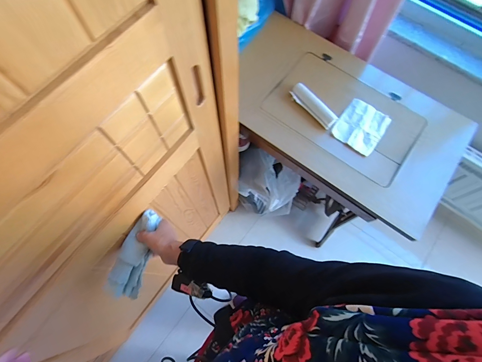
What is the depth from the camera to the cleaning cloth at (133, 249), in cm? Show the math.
Edge pixels: (149, 208), (119, 297)
Real size across the line of sight: about 19.9 cm
Size in pixels = sqrt((149 - 119)^2 + (297 - 208)^2) = 94 px
Focal length: about 270 px
Depth = focal length * real size / size in pixels = 270 * 19.9 / 94 = 57.2 cm
